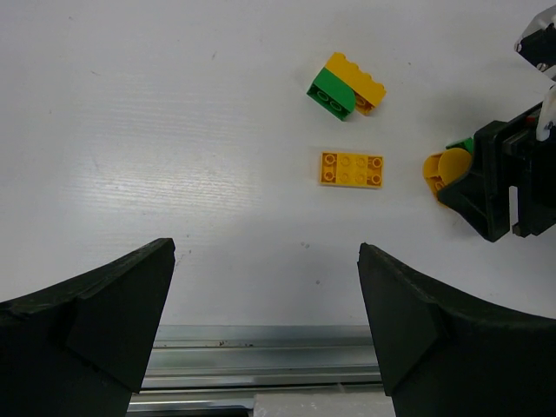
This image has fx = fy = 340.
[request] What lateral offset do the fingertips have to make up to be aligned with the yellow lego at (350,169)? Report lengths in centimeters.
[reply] right by 8 centimetres
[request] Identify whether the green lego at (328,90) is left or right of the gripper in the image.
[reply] right
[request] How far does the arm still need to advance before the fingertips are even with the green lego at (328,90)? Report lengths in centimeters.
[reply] 21 centimetres
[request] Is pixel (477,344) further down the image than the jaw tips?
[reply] yes
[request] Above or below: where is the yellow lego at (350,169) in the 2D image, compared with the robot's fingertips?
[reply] above
